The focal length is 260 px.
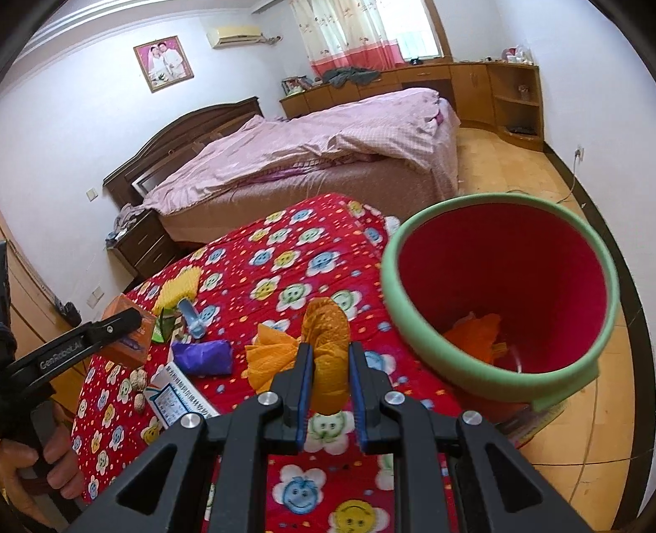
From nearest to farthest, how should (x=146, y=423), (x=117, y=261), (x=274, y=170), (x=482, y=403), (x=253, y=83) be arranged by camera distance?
(x=482, y=403)
(x=146, y=423)
(x=274, y=170)
(x=117, y=261)
(x=253, y=83)

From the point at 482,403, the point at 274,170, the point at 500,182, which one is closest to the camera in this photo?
the point at 482,403

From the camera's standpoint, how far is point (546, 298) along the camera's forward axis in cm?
25.6

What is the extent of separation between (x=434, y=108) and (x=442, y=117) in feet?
0.352

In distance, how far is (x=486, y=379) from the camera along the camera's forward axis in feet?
0.425

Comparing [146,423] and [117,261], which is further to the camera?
[117,261]

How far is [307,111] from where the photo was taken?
3082mm

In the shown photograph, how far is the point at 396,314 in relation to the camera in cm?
18.9

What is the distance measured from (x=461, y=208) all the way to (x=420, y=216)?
0.062m

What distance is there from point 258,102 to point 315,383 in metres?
3.584

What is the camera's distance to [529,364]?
283 mm

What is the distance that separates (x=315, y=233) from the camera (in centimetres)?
35.2

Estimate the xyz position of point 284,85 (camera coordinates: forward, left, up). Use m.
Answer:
(3.081, 0.629, 2.687)

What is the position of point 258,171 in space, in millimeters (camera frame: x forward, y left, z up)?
(1049, 305, 420)

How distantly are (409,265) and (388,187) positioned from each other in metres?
0.595

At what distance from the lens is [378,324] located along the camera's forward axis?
0.204 m

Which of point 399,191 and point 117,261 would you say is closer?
point 399,191

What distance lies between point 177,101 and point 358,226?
272.8cm

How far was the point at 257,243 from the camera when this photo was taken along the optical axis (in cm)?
39.2

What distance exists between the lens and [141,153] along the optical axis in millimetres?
1656

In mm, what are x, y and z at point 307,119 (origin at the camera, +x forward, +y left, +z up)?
(1952, 174, 1267)

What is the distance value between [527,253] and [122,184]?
2.462 metres

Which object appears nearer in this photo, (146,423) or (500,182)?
(146,423)
